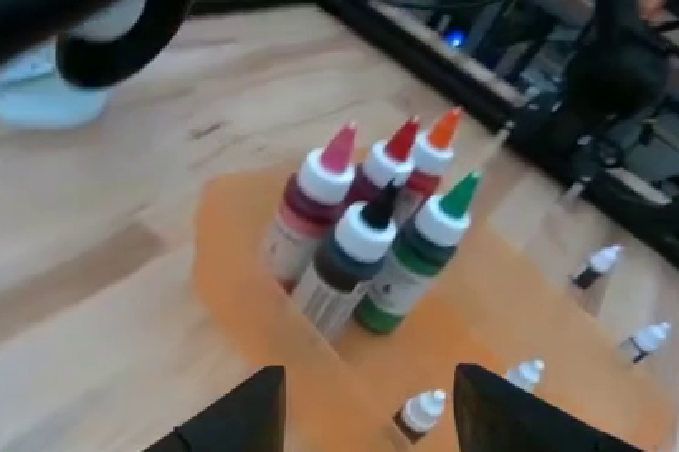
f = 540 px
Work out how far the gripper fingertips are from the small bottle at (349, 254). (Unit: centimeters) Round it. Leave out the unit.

17

